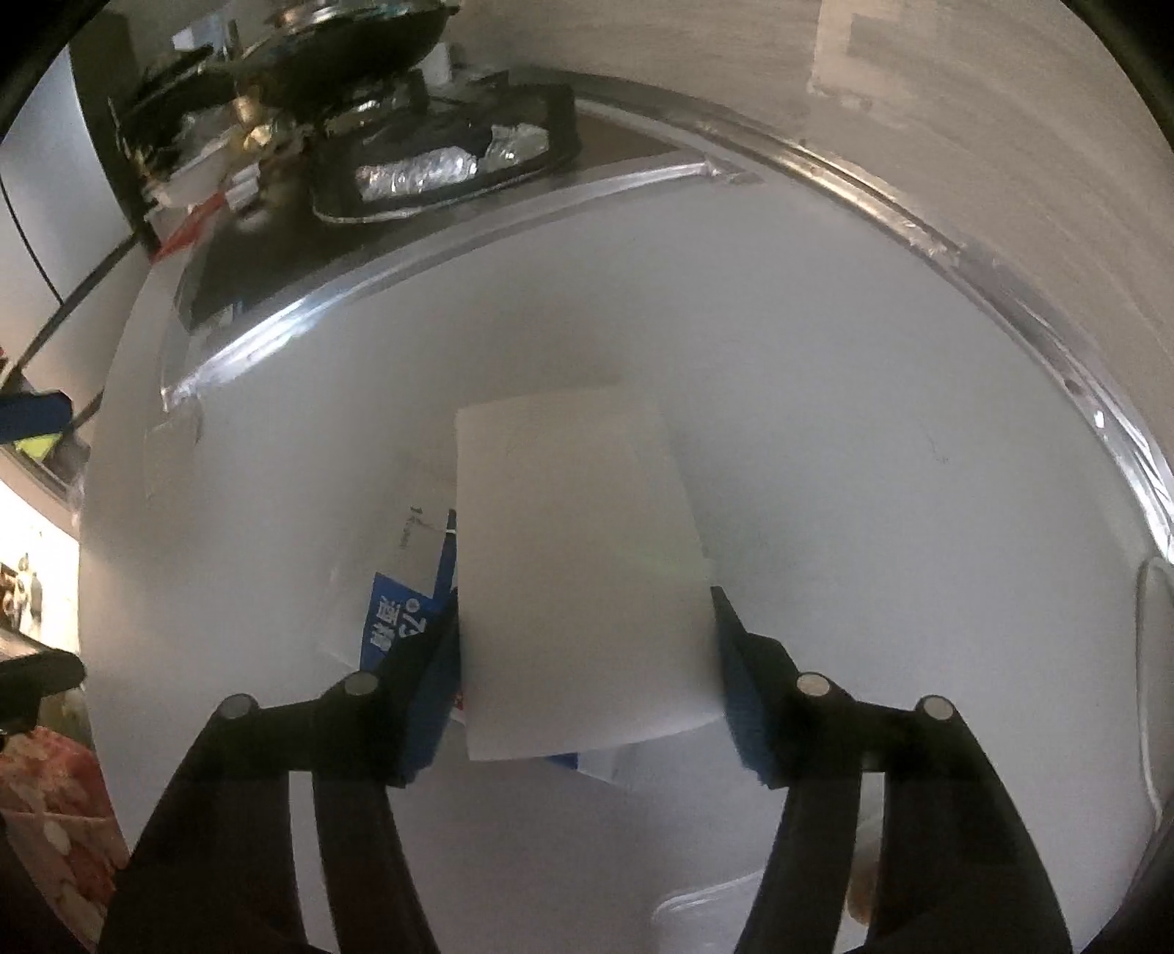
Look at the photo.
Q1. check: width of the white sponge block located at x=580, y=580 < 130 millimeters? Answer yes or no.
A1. Yes.

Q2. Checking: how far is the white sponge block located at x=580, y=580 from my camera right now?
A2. About 11.1 centimeters.

